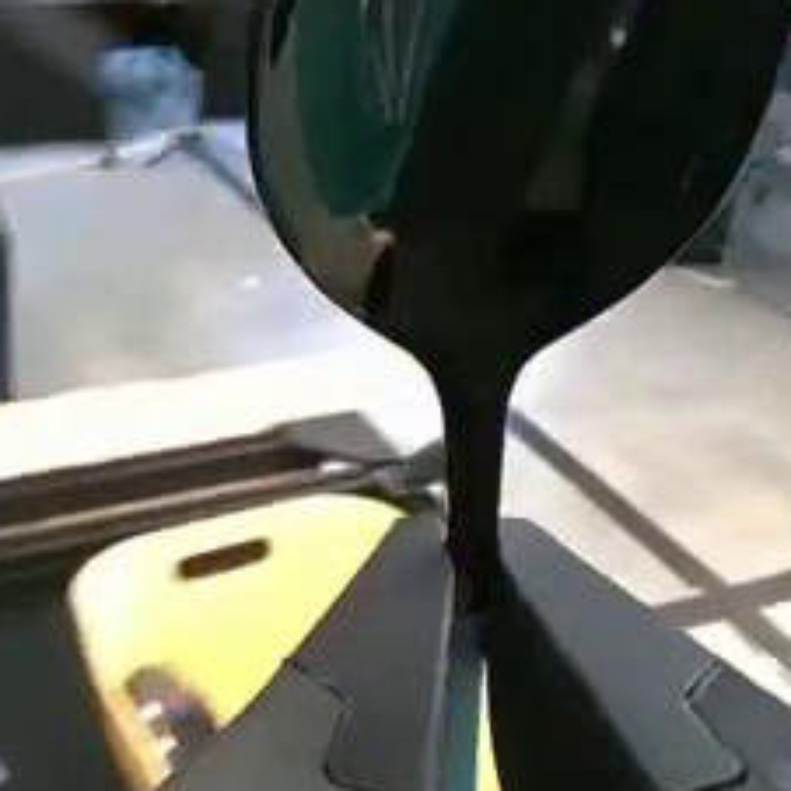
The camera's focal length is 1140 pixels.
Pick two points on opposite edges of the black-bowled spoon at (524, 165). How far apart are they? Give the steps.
Actual span ≈ 4.3 cm
Edge pixels: (250, 143), (734, 183)
Span in the image = √((734 − 250)² + (183 − 143)²) = 486 px
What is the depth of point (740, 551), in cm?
216.2
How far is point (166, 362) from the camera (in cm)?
266.7
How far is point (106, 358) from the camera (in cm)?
264.1
